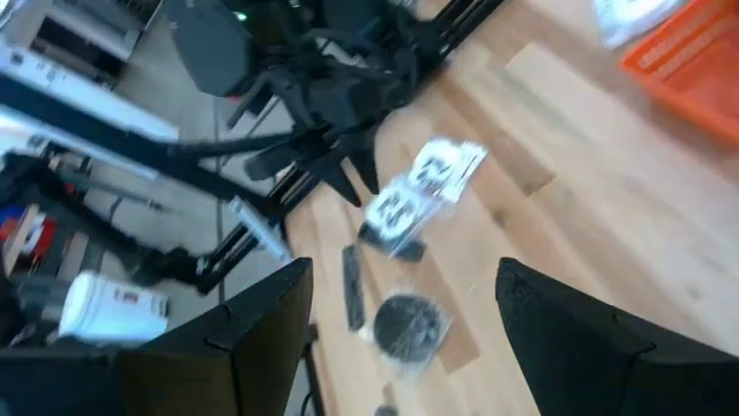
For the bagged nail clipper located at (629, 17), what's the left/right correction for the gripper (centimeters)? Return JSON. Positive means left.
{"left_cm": -26.0}
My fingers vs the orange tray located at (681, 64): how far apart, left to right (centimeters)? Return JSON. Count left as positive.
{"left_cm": -28.1}
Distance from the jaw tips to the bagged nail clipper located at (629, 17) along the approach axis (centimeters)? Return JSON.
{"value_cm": 33.6}
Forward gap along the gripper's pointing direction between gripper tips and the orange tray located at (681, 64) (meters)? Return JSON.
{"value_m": 0.278}
